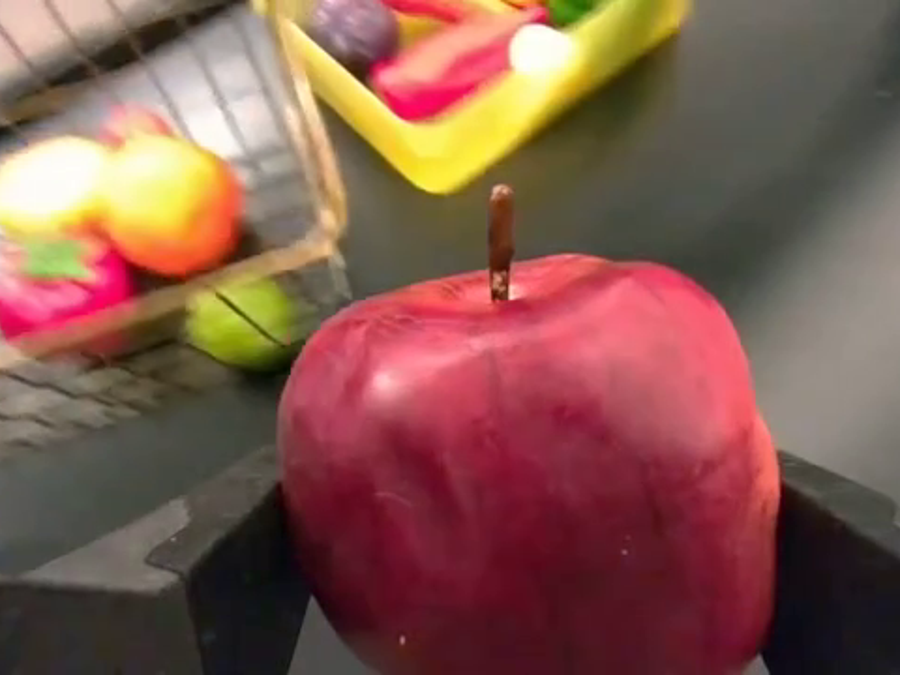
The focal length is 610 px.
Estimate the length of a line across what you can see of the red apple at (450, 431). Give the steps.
Physical size ≈ 6.5 cm
Endpoints: (278, 431), (765, 431)
Size in the image = 765 - 278 = 487 px
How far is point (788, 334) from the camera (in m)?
0.33
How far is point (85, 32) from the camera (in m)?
0.43
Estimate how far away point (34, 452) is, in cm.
32.2
